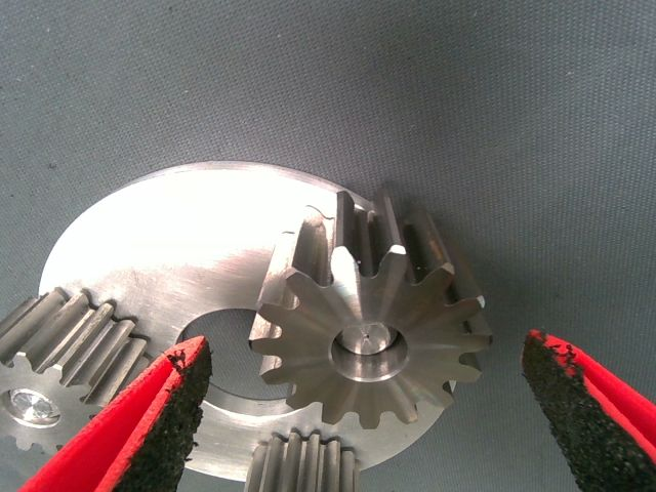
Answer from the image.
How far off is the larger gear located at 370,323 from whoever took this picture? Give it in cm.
8.4 cm
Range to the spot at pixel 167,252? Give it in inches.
4.3 in
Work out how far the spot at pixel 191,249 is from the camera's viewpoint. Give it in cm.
10.9 cm
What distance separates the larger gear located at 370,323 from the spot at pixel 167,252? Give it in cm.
6.2 cm
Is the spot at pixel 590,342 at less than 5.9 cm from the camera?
no
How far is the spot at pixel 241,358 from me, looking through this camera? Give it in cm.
13.8 cm
